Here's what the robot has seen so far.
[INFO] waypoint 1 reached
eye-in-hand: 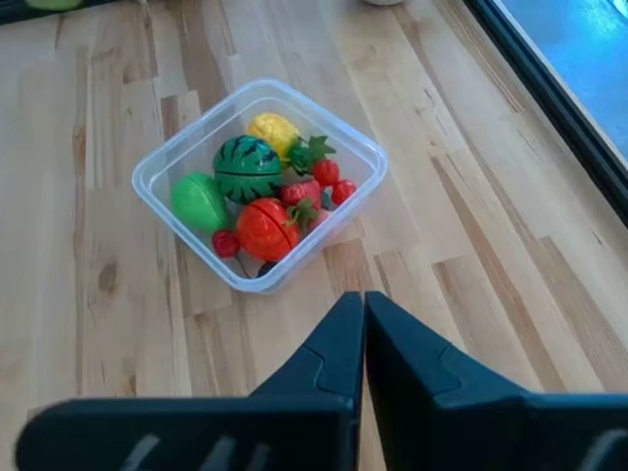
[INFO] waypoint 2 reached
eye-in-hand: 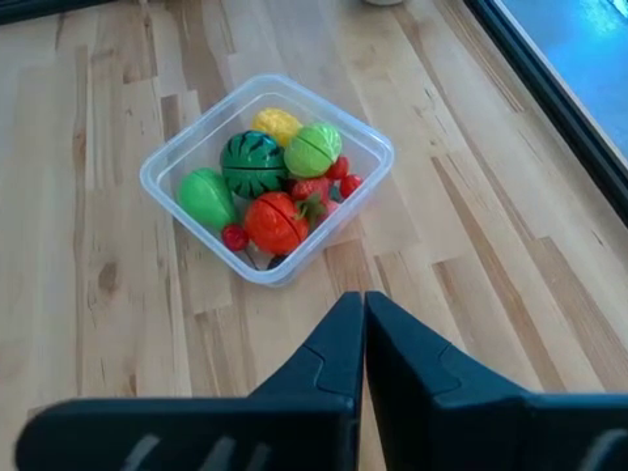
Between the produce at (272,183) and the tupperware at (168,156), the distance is one hundred seven millimetres.
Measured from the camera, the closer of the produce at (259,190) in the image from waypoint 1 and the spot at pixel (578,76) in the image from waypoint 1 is the produce at (259,190) in the image from waypoint 1.
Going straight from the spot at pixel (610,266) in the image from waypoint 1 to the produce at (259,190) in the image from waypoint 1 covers three hundred fourteen millimetres.
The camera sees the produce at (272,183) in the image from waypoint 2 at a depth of three hundred seventy-two millimetres.
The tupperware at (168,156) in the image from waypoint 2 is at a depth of four hundred millimetres.
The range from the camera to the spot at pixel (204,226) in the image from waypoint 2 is three hundred eighty-eight millimetres.
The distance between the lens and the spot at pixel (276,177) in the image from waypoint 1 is three hundred seventy-two millimetres.
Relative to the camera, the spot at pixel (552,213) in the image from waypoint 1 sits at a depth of three hundred ninety-six millimetres.
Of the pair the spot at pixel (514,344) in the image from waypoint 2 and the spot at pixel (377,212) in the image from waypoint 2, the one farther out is the spot at pixel (377,212) in the image from waypoint 2.
